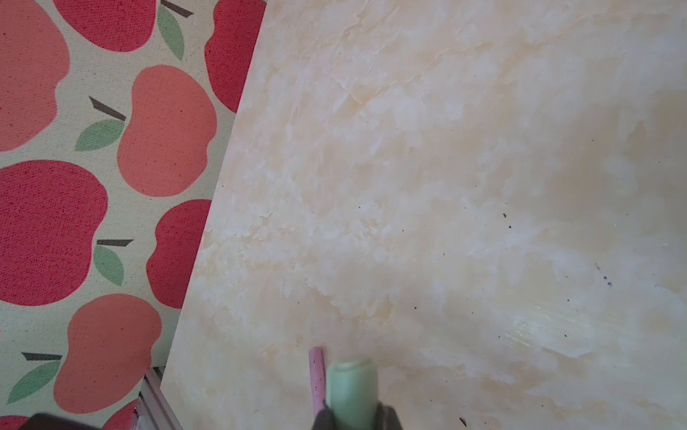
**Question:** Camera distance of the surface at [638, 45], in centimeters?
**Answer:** 21 centimeters

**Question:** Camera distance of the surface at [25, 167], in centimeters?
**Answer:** 45 centimeters

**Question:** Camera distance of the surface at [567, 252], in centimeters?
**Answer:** 21 centimeters

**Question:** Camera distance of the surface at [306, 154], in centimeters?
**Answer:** 42 centimeters

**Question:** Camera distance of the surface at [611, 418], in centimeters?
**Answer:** 18 centimeters

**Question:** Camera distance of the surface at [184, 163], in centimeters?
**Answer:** 58 centimeters

